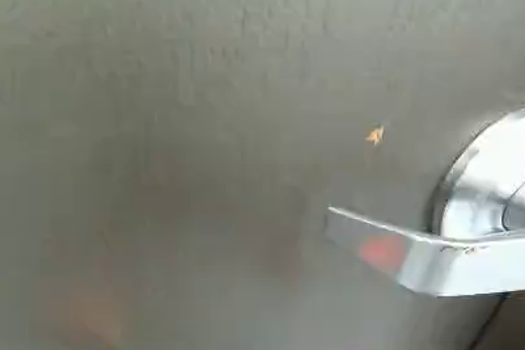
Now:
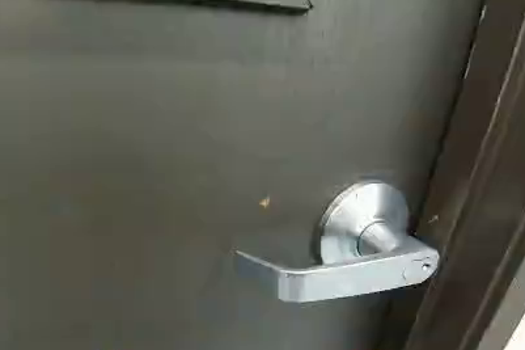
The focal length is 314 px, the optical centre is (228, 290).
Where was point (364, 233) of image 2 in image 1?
[519, 195]
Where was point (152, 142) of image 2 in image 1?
[209, 3]
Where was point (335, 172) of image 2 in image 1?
[490, 90]
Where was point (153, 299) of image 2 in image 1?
[193, 284]
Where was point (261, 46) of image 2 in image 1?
out of view
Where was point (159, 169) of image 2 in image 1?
[216, 61]
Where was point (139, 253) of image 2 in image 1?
[176, 213]
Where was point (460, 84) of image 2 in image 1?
out of view
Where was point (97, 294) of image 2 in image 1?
[111, 274]
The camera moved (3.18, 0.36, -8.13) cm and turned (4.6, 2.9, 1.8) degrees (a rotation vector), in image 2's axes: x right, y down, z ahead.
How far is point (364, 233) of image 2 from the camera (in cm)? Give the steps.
In image 1: (519, 195)
Lens distortion: too large to triangulate
Depth by eye ≈ 25.3 cm
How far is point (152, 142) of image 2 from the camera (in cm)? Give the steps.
In image 1: (209, 3)
Lens distortion: small
Corrected for the turn = (209, 3) rotated by (-4.6, -2.9, -1.8) degrees = (187, 46)
Parallax in y = 46 - 142 = -96 px
Pixels from centre = 46 - 290 = -244 px
Depth = (focal length × move down - pixels from centre × move ahead) / parallax = (314 × 0.36 - (-244) × (-8.13)) / (-96) = (113.04 - 1983.72) / (-96) = -1870.68 / (-96) = 19.5 cm
